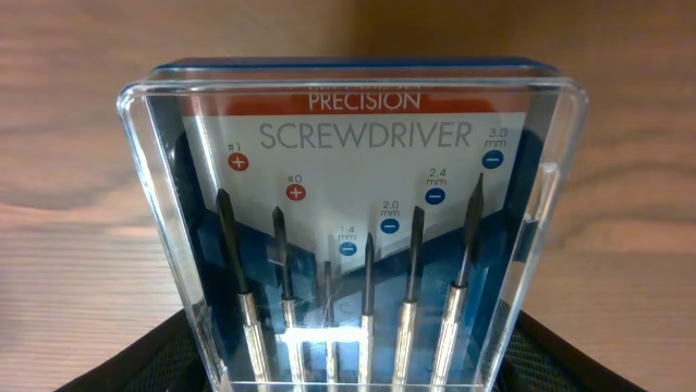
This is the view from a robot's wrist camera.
- Along the viewing direction, how far away is the spot at column 142, row 294 in cm? Answer in JSON.
- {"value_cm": 19.4}
- How far is the spot at column 488, row 144 from where the picture was taken in cm? Answer in JSON.
- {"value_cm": 6.7}
- Say the depth of the spot at column 473, row 135. Give it in cm. Answer in JSON.
- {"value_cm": 6.6}
